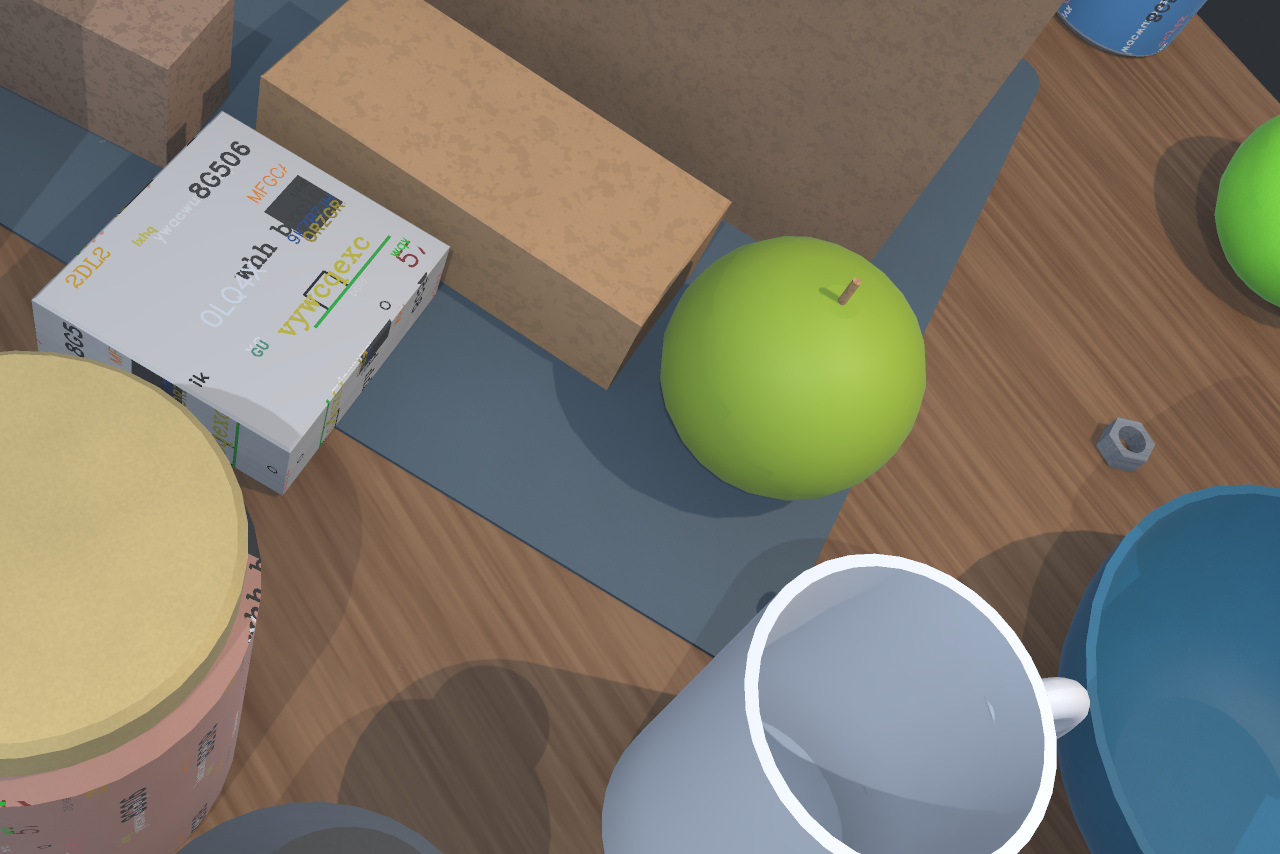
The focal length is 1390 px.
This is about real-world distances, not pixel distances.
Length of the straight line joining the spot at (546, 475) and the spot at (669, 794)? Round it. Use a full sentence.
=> The spot at (669, 794) lies at a distance from the spot at (546, 475) of about 5 inches.
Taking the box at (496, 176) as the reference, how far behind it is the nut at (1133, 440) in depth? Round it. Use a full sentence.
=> The distance from the camera to the nut at (1133, 440) exceeds that to the box at (496, 176) by 3 inches.
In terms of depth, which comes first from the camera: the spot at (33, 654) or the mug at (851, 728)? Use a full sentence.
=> Depth-wise, of the spot at (33, 654) and the mug at (851, 728), the nearer is the spot at (33, 654).
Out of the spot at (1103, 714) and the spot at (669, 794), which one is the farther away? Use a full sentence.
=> Between the spot at (1103, 714) and the spot at (669, 794), the more distant from the lens is the spot at (1103, 714).
